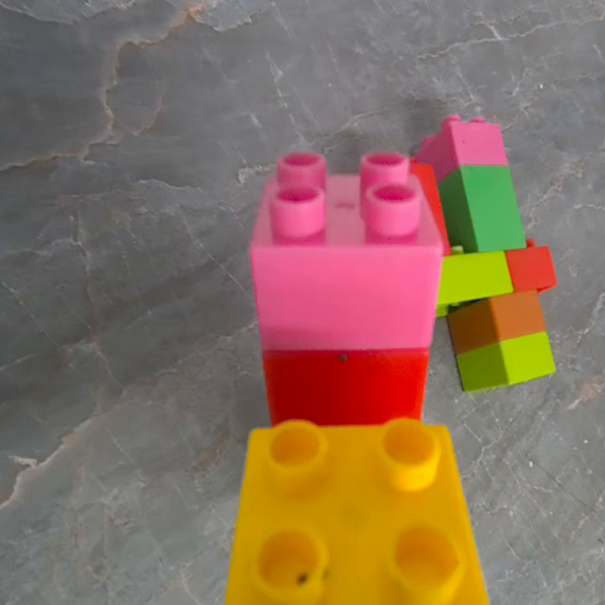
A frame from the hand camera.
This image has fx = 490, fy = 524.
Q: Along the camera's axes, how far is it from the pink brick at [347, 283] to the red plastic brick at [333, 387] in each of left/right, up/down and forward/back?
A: 0.3cm to the left / 1.7cm down / 1.4cm forward
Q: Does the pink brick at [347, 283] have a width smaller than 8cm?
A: yep
